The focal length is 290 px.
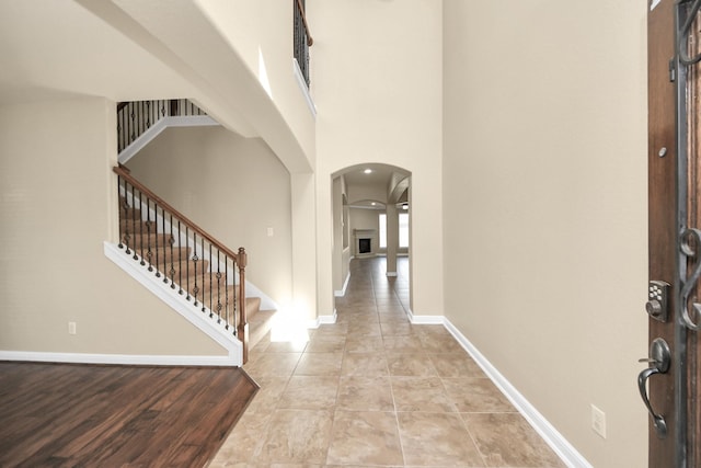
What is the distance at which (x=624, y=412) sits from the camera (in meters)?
1.34

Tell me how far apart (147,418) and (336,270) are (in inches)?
162

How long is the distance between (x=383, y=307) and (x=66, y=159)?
4.58 m

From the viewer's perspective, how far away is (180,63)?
2201 mm

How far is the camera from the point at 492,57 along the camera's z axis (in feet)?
8.43

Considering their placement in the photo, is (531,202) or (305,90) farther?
(305,90)

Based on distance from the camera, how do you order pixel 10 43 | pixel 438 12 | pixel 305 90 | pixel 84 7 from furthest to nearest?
pixel 438 12 → pixel 305 90 → pixel 10 43 → pixel 84 7

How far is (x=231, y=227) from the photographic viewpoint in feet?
14.4

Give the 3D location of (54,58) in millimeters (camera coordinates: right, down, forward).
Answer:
(-2305, -1364, 2273)

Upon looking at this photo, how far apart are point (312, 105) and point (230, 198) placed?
5.96 feet

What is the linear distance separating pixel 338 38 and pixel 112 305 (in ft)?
14.2

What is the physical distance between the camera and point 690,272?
76 cm

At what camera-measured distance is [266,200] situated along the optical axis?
434 centimetres

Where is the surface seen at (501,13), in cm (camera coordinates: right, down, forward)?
(124, -182, 241)

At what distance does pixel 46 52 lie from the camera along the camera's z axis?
2.19 meters

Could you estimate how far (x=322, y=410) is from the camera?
2.18 meters

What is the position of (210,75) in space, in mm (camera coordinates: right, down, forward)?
(-790, -898, 1652)

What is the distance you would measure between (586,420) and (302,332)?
303cm

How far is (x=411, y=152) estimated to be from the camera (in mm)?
4129

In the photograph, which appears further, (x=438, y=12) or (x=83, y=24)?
(x=438, y=12)

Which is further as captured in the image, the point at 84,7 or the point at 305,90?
the point at 305,90

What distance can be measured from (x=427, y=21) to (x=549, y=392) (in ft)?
15.0

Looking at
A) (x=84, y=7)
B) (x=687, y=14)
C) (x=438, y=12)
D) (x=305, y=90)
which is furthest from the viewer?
(x=438, y=12)
